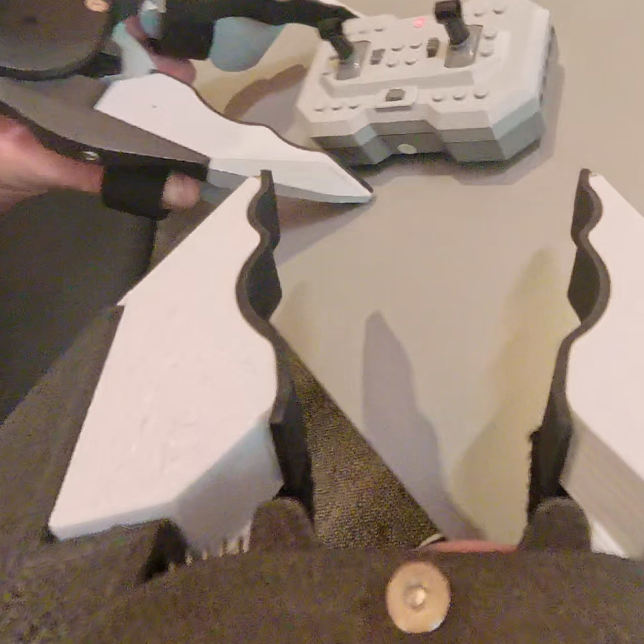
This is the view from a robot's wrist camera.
The controller at column 429, row 82 has a depth from the camera of 18.2 cm.
Looking at the spot at column 432, row 248 and the spot at column 171, row 293, the camera sits closer to the spot at column 171, row 293.
From the lens, the spot at column 215, row 167 is about 19.8 cm away.
In this image, the depth of the spot at column 19, row 396 is roughly 101.8 cm.
